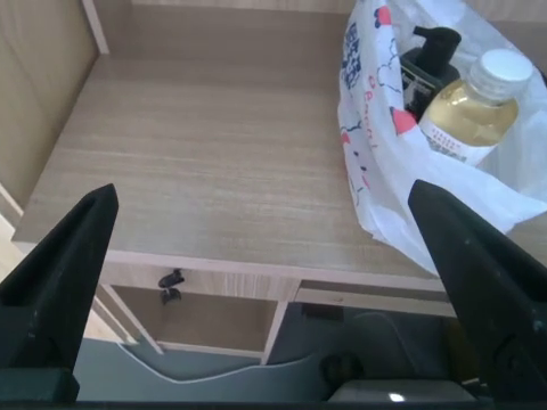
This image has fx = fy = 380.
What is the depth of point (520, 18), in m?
0.602
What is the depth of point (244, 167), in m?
0.444
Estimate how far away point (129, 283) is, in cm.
50.5
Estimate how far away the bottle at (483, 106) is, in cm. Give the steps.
Actual size ≈ 5.5 cm
Edge pixels: (458, 81), (507, 130)
Size in pixels = √((507 − 458)² + (130 − 81)²) = 69 px
Depth = focal length × actual size ÷ size in pixels = 380 × 5.5 ÷ 69 = 30.3 cm
